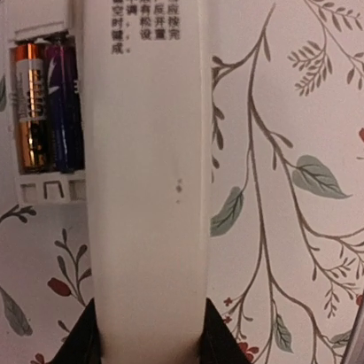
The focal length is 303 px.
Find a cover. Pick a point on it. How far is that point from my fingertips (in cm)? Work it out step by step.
Where the fingertips would meet: pixel (150, 313), depth ~ 9.3 cm
Cover: pixel (149, 171), depth ~ 6.5 cm
Forward = object depth - fingertip depth = 6.5 - 9.3 = -2.8 cm
Right of the fingertips ~ 0.0 cm
Down from the fingertips ~ -5.0 cm
Straight-line distance = sqrt(forward**2 + right**2 + down**2) = sqrt((-2.8)**2 + 0.0**2 + (-5.0)**2) = 5.7 cm
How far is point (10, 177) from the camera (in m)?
0.120
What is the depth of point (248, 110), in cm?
11.6
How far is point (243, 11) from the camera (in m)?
0.112
